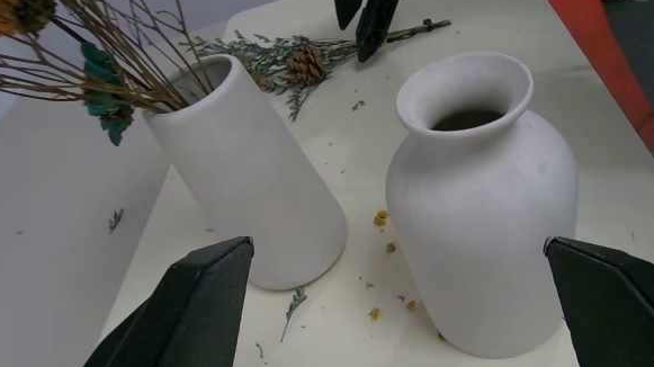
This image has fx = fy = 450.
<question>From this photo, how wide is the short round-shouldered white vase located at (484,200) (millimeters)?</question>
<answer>Approximately 71 millimeters.</answer>
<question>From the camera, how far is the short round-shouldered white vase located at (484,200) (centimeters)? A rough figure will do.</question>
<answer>Looks like 15 centimeters.</answer>
